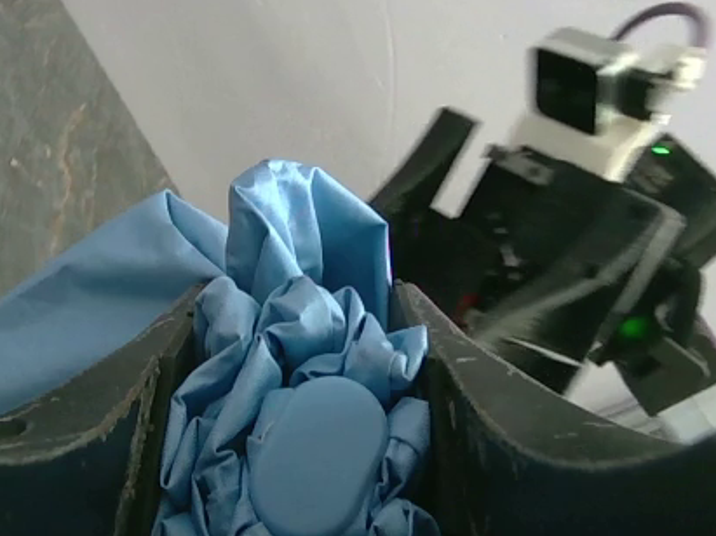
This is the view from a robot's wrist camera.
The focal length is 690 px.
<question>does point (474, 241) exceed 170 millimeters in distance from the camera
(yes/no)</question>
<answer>Yes</answer>
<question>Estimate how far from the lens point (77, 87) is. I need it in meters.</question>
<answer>The depth is 0.58 meters.</answer>
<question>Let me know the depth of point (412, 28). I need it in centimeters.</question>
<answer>It's roughly 68 centimeters from the lens.</answer>
